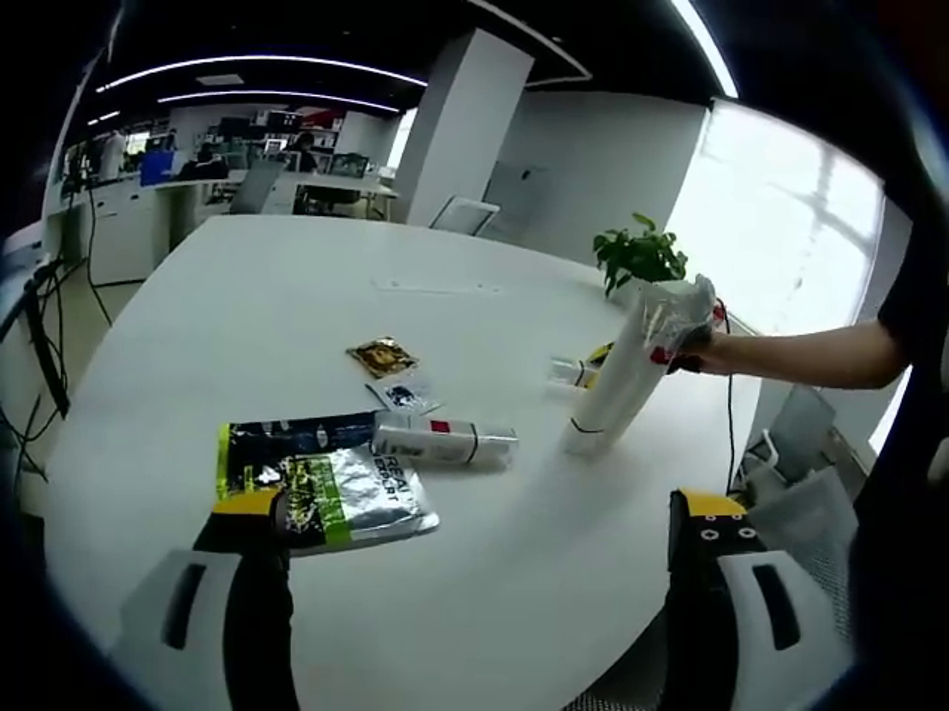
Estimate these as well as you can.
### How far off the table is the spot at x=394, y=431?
0.031 m

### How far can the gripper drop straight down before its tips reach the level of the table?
0.107 m

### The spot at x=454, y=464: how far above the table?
0.000 m

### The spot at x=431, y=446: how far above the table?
0.023 m

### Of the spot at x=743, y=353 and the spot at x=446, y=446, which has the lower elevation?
the spot at x=446, y=446

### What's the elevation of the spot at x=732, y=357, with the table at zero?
0.157 m

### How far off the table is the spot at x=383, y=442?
0.023 m

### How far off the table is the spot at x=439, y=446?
0.024 m

